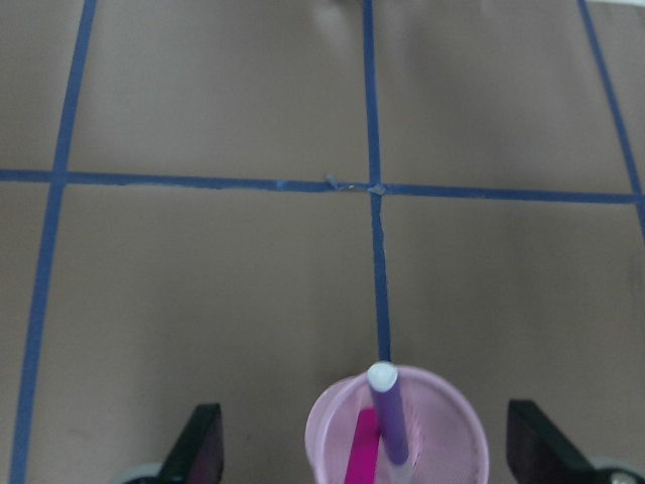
Query: Pixel (199, 35) is less than 60cm from camera, true? Format: JSON
Result: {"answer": true}
Query: Pixel (533, 45) is less than 30cm from camera, true? Format: JSON
Result: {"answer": false}
Query: Pixel (479, 20) is less than 18cm from camera, true? Format: JSON
Result: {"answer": false}
